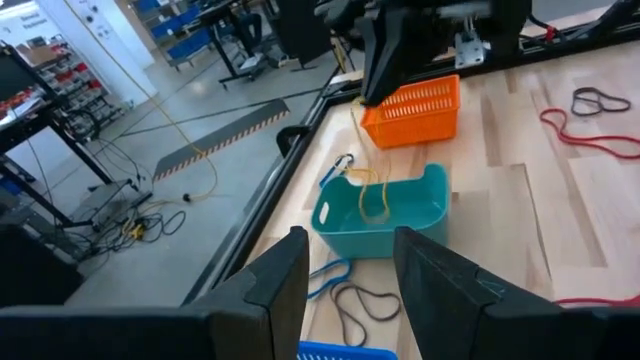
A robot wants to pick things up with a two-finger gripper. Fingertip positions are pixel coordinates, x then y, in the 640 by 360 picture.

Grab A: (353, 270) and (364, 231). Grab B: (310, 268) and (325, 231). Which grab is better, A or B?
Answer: A

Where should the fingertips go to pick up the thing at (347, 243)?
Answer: [[321, 256], [400, 246]]

